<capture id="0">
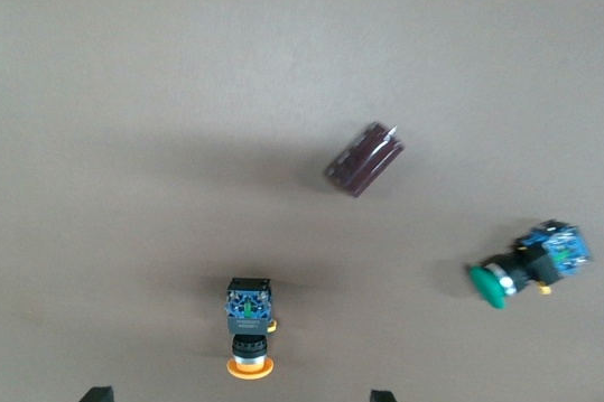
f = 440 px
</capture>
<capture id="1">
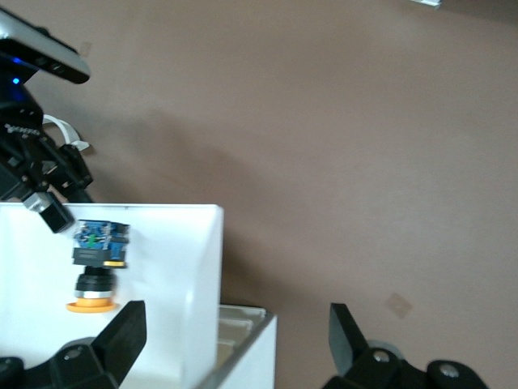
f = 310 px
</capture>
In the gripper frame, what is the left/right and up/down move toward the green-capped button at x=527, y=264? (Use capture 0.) Right 205 mm; up 23 mm.
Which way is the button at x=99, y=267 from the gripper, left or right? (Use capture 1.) Left.
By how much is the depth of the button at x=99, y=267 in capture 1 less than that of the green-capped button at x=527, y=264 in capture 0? 54 mm.
